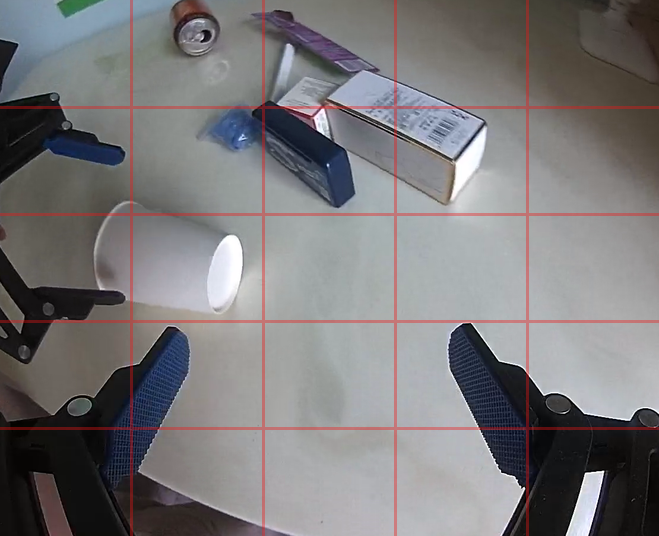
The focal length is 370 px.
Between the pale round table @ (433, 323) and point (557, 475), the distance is 16.9 centimetres.
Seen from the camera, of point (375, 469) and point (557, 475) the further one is point (375, 469).
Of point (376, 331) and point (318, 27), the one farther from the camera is point (318, 27).
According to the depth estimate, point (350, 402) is 20.8 centimetres from the camera.
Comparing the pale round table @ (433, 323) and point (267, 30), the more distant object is point (267, 30).
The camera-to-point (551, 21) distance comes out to 33.3 centimetres.
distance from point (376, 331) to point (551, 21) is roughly 46.0 centimetres
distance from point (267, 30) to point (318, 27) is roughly 7.5 centimetres
